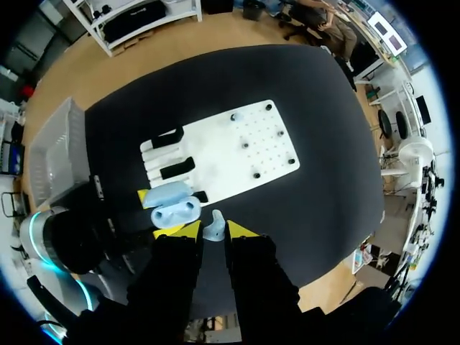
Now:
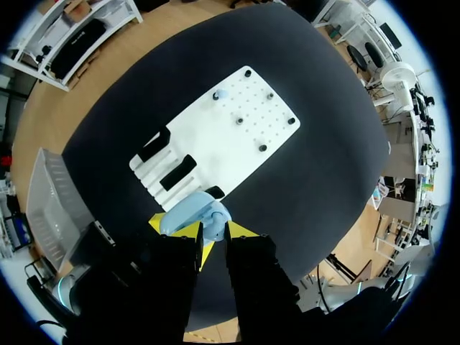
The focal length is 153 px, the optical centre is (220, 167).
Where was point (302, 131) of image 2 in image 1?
[299, 174]
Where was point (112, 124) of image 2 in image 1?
[140, 106]
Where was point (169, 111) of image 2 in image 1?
[190, 115]
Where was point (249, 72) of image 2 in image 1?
[270, 106]
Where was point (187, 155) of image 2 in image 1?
[190, 157]
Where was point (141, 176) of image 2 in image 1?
[146, 159]
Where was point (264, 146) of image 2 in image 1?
[258, 175]
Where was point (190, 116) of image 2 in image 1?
[206, 126]
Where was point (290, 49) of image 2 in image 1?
[317, 97]
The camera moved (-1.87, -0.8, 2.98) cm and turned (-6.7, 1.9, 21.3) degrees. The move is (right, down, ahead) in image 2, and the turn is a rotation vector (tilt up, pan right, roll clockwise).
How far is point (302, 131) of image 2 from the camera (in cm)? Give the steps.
In image 1: (299, 174)
Lens distortion: too large to triangulate
Depth by eye ≈ 26.4 cm
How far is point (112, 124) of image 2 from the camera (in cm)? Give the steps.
In image 1: (140, 106)
Lens distortion: too large to triangulate
Depth by eye ≈ 24.6 cm
